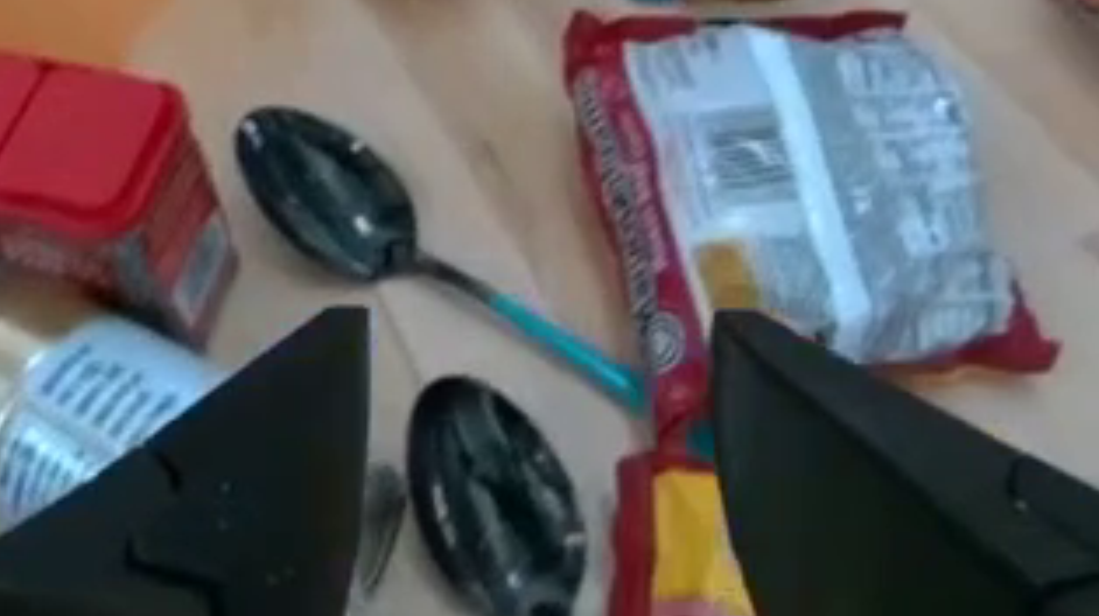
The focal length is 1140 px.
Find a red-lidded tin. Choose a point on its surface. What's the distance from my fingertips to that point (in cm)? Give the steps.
Where the fingertips would meet: pixel (543, 354), depth ≈ 10.9 cm
Red-lidded tin: pixel (57, 169), depth ≈ 27.8 cm
Ahead = object depth − fingertip depth = 27.8 − 10.9 = 16.9 cm
Right of the fingertips ≈ -10.2 cm
Down from the fingertips ≈ -1.6 cm
Straight-line distance = √(ahead² + right² + down²) = √(16.9² + (-10.2)² + (-1.6)²) = 19.8 cm
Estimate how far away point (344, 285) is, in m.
0.350
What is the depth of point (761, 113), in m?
0.326
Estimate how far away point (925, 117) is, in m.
0.329
